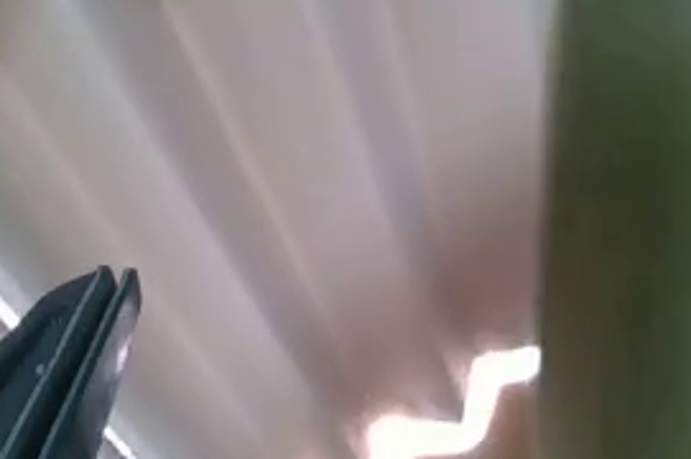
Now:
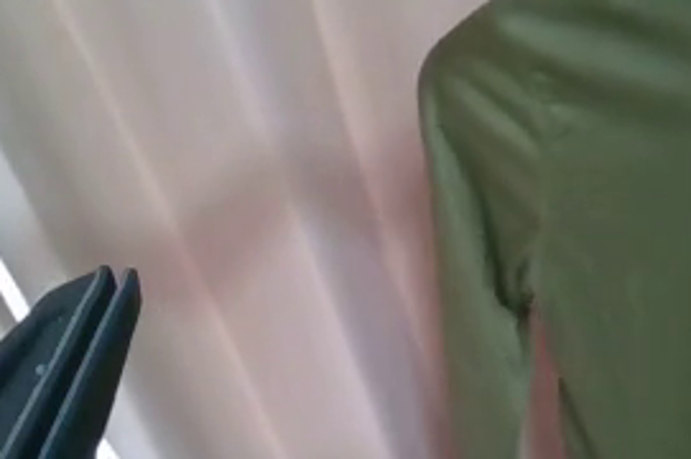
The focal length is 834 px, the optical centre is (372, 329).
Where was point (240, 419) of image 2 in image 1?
[48, 177]
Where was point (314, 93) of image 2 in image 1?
out of view
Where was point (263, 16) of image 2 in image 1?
out of view
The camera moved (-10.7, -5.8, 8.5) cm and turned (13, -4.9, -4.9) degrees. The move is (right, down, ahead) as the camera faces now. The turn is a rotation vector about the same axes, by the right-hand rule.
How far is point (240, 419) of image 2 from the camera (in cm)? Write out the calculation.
Same point in image 1: (48, 177)
Lens distortion: small
Corrected for the turn = (48, 177) rotated by (-13, 4.9, 4.9) degrees = (138, 347)
Disparity in x = 138 - 240 = -102 px
Pixels from centre = 138 - 372 = -234 px
Depth = (focal length * move right - pixels from centre * move ahead) / disparity = (834 * (-10.7) - (-234) * 8.5) / (-102) = (-8923.8 - (-1989)) / (-102) = -6934.8 / (-102) = 68.0 cm
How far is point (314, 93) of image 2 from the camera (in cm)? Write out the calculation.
Same point in image 1: out of view, so can't triangulate
Depth by eye ≈ 56.2 cm
